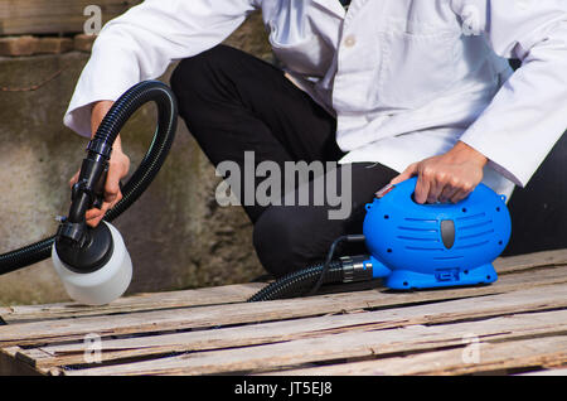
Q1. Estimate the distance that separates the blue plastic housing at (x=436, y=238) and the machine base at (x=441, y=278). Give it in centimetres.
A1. Around 8.5 centimetres

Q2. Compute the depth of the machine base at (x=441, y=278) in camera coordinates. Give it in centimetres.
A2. Around 194.8 centimetres

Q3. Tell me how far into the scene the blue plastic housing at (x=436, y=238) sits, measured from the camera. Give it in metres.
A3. Around 1.900 metres

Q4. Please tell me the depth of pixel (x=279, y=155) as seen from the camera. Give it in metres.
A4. Around 2.223 metres

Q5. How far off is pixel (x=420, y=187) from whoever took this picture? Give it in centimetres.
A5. Around 188.9 centimetres

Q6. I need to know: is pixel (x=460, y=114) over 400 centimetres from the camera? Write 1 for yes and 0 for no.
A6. 0

